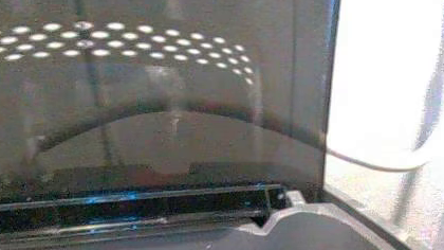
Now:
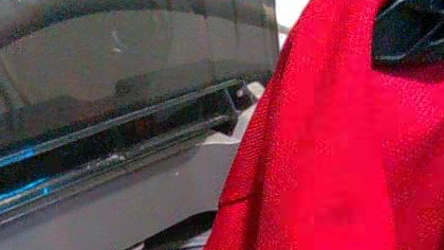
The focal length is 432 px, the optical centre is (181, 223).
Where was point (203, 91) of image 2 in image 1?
[248, 187]
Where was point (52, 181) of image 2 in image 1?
[107, 224]
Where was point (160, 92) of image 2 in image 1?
[213, 180]
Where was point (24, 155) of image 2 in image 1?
[94, 200]
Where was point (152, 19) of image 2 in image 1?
[220, 126]
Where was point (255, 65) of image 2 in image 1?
[300, 178]
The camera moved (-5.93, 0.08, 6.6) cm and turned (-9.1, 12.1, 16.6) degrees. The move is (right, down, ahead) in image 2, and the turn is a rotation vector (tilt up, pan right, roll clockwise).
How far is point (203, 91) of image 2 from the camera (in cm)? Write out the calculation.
In image 1: (248, 187)
Lens distortion: small
Without the rotation = (248, 187) rotated by (9.1, -12.1, -16.6) degrees = (134, 113)
Parallax in x = 134 − 203 = -69 px
Pixels from centre = 134 − 181 = -47 px
Depth = (focal length × move right − pixels from centre × move ahead) / parallax = (432 × (-5.93) − (-47) × 6.6) / (-69) = (-2561.76 − (-310.2)) / (-69) = -2251.56 / (-69) = 32.6 cm
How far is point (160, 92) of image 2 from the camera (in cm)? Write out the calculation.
In image 1: (213, 180)
Lens distortion: small
Without the rotation = (213, 180) rotated by (9.1, -12.1, -16.6) degrees = (98, 115)
Parallax in x = 98 − 160 = -62 px
Pixels from centre = 98 − 181 = -83 px
Depth = (focal length × move right − pixels from centre × move ahead) / parallax = (432 × (-5.93) − (-83) × 6.6) / (-62) = (-2561.76 − (-547.8)) / (-62) = -2013.96 / (-62) = 32.5 cm
